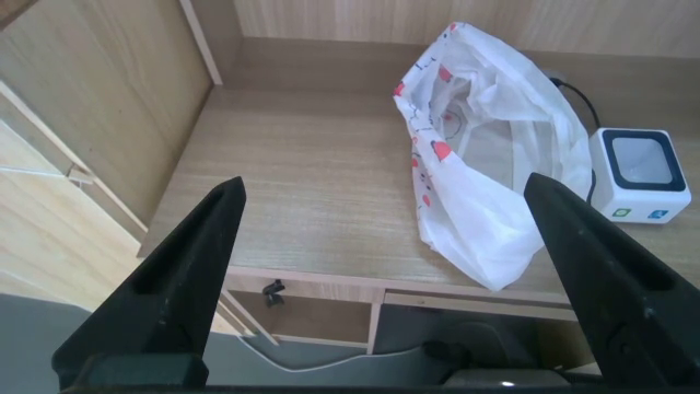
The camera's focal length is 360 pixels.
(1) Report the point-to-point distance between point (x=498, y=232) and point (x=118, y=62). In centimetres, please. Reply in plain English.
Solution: Taking depth into account, point (x=498, y=232) and point (x=118, y=62) are 47.5 cm apart.
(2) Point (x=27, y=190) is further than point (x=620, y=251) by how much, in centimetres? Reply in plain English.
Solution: Measured from the camera, point (x=27, y=190) sits behind point (x=620, y=251) by 34.4 cm.
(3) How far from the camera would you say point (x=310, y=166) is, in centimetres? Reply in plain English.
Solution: The camera sees point (x=310, y=166) at a depth of 53.4 cm.
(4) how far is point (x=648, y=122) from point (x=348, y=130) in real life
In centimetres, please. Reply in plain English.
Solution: The actual distance between point (x=348, y=130) and point (x=648, y=122) is close to 48.8 cm.
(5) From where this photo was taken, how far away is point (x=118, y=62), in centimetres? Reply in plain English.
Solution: Point (x=118, y=62) appears at a camera distance of 43.0 cm.
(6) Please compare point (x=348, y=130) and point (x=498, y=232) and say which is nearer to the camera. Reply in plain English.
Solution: In the comparison between point (x=348, y=130) and point (x=498, y=232), the closer to the camera is point (x=498, y=232).
